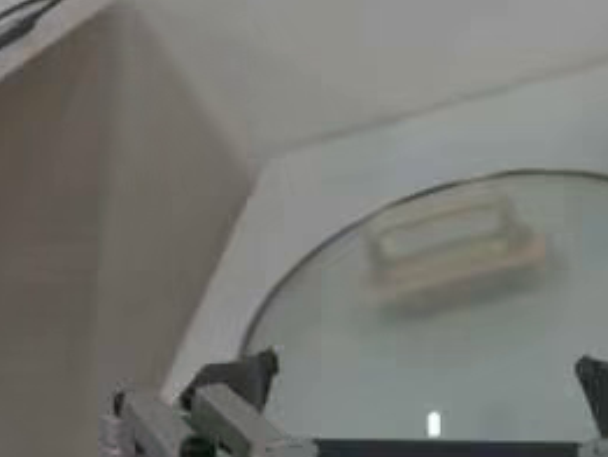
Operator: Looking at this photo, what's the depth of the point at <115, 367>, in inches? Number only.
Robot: 37.6
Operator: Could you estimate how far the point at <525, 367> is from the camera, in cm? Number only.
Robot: 39.0
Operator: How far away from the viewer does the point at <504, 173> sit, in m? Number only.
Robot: 0.559
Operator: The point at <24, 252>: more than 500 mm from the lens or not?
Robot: yes
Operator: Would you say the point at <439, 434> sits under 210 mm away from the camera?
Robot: no
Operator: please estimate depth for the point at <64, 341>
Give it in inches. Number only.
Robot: 37.2
